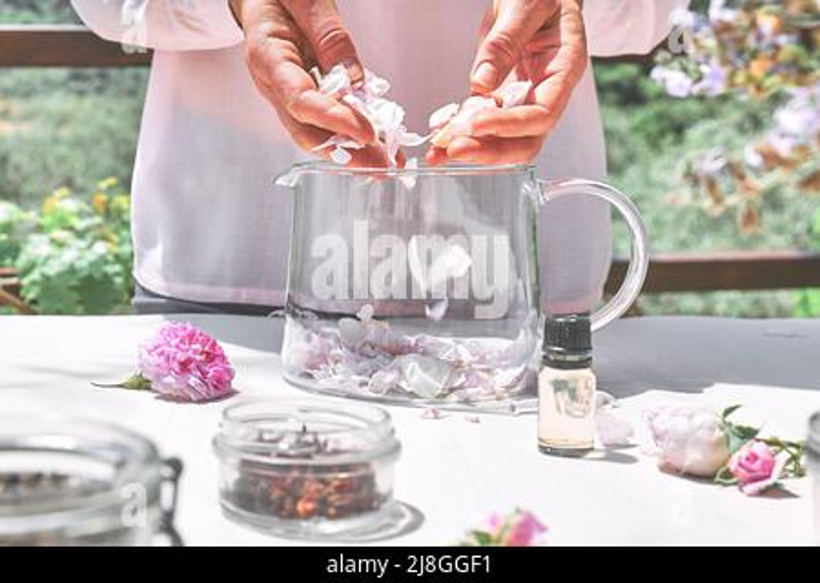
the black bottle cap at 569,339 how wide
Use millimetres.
24 mm
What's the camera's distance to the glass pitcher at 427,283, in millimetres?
1147 mm
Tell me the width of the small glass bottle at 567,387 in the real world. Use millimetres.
27 mm
